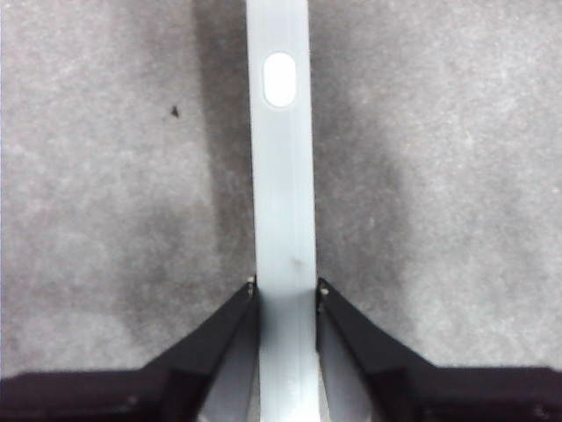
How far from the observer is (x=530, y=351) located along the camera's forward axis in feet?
0.457

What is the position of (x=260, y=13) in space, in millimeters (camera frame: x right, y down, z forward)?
(-8, -56, 114)

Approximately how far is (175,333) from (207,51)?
0.097 m

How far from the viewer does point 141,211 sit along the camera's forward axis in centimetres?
13.6

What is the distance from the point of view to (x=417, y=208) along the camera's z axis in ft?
0.460

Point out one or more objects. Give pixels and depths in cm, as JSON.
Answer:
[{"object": "handle", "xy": [283, 212], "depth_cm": 11.5}]

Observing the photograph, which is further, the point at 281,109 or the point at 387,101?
the point at 387,101

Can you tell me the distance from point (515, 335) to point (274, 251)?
92 mm

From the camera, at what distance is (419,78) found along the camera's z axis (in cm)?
14.3

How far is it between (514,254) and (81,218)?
14.9cm

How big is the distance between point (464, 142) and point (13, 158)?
6.12 inches

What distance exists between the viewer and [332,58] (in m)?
0.142

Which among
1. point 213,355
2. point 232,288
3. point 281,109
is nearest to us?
point 213,355

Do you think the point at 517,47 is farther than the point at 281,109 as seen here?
Yes

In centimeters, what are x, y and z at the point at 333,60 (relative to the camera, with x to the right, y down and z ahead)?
(1.6, -5.4, 14.2)

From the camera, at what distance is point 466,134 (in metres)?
0.143

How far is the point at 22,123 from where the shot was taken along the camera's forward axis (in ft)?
0.444

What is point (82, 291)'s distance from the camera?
133 millimetres
